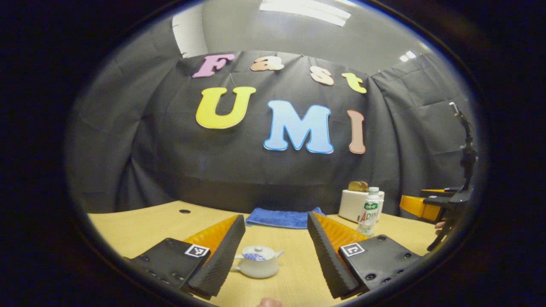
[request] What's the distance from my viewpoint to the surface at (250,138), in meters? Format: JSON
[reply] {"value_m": 0.676}
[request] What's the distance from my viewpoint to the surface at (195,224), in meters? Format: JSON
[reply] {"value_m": 0.400}
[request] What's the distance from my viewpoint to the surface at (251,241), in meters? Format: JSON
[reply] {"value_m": 0.349}
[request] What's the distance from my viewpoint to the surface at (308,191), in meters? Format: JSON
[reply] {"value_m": 0.643}
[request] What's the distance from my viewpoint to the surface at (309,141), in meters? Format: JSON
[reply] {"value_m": 0.687}
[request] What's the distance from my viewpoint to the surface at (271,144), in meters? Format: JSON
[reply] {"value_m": 0.675}
